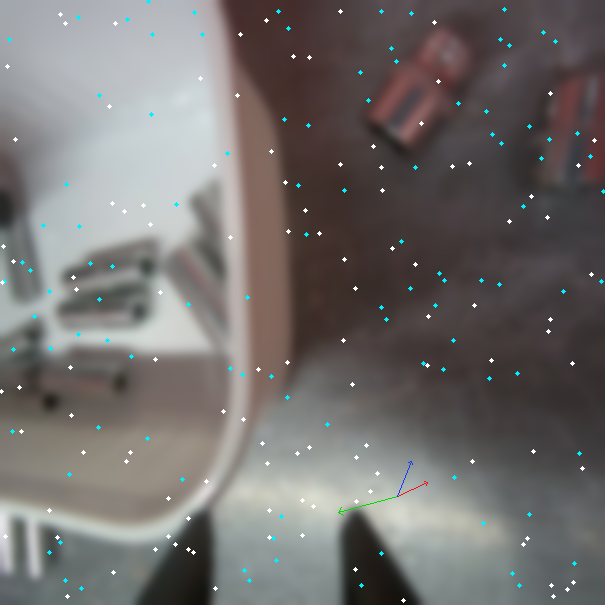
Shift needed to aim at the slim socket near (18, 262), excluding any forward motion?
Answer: left: 0.140 m / up: 0.026 m
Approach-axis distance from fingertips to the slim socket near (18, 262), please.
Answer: roughly 0.133 m
